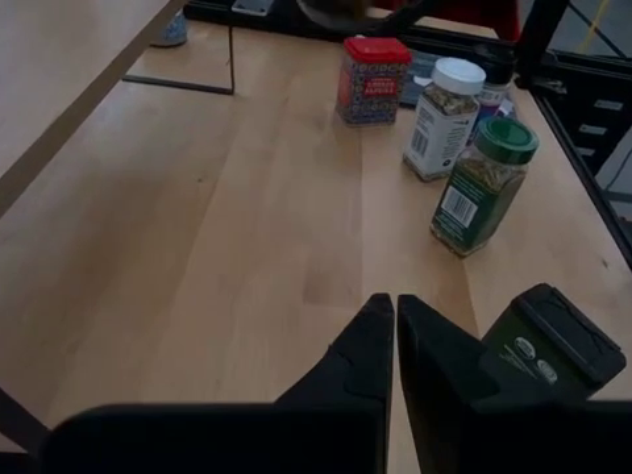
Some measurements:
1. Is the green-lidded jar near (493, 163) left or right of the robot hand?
Right for the green-lidded jar near (493, 163).
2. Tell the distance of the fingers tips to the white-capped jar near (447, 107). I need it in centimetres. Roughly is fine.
30 centimetres, roughly.
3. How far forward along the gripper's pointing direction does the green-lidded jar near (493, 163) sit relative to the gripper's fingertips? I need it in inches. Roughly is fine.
8 inches.
